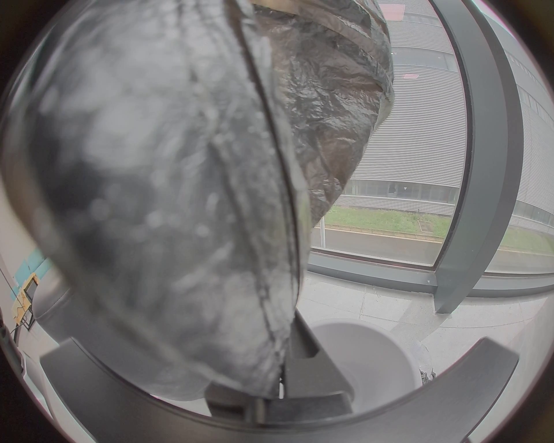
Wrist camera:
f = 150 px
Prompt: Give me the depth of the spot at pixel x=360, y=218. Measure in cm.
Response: 47.6cm

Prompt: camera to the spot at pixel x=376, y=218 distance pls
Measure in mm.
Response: 448mm

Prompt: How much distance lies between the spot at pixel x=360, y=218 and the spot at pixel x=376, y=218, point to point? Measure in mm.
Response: 55mm

